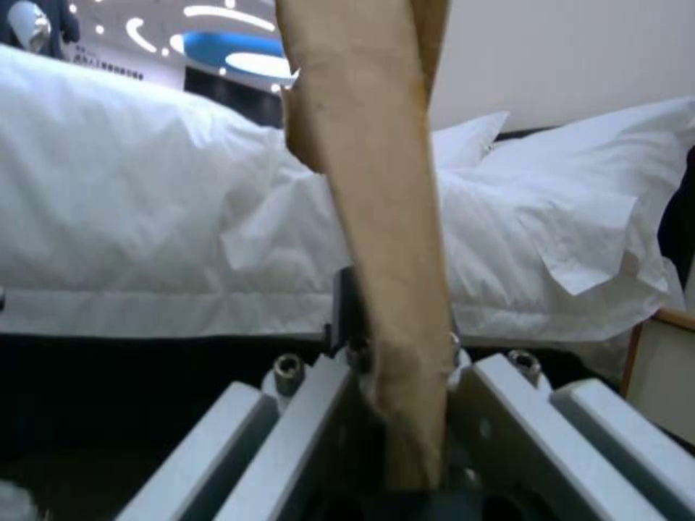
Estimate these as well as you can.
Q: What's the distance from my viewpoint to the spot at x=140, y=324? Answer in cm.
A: 39.4 centimeters.
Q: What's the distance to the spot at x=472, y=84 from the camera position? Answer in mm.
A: 1666 millimeters.
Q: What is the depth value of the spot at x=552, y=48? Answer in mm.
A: 1300 millimeters.
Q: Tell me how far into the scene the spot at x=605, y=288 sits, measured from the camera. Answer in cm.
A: 62.9 centimeters.
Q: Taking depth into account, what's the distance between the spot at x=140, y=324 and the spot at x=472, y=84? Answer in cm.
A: 166.8 centimeters.
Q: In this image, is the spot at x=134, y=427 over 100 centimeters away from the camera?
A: No.
